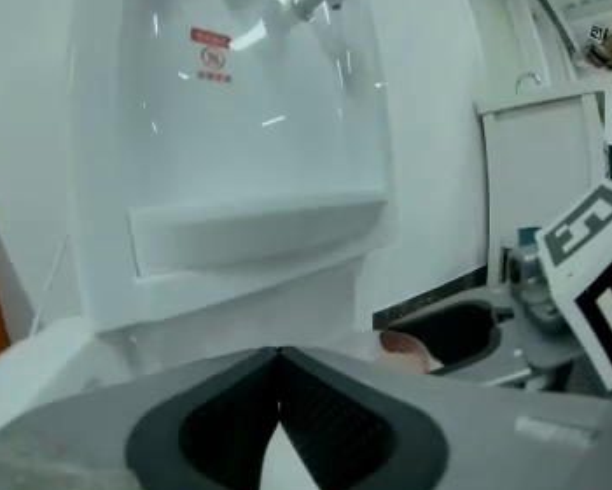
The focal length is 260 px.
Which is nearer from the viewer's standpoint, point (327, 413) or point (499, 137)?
point (327, 413)

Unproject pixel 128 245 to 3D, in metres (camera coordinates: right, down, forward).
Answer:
(-0.093, 0.002, 0.119)

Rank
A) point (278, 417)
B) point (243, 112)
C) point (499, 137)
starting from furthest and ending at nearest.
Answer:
point (499, 137), point (243, 112), point (278, 417)

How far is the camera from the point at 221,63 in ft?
0.54

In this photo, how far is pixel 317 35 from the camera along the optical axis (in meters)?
0.23

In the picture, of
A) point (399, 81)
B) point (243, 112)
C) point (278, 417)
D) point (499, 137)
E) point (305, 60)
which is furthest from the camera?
point (499, 137)

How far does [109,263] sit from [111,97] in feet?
0.30

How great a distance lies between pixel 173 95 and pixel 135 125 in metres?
0.04

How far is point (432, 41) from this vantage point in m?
0.82

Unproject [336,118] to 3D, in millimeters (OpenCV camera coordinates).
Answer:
(36, -135, 262)

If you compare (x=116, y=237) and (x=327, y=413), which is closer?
(x=327, y=413)

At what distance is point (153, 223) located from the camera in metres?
0.12

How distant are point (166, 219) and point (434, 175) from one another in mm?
896

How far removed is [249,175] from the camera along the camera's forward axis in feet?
0.63

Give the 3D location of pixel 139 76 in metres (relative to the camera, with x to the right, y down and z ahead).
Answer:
(-0.100, -0.102, 0.119)

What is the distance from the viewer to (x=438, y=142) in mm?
836

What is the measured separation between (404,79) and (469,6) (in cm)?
96.7

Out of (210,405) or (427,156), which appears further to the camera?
(427,156)

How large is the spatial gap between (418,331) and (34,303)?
62.1cm

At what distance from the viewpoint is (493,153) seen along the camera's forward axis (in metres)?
0.97

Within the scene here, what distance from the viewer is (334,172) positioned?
10.40 inches

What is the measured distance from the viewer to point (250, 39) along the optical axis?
17.9 cm
